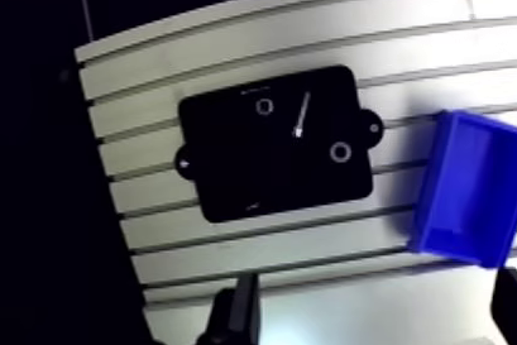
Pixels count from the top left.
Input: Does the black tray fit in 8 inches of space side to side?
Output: yes
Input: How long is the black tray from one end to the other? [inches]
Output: Estimated 9.5 inches.
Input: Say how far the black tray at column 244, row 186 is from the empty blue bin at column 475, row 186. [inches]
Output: It comes to 10.6 inches.
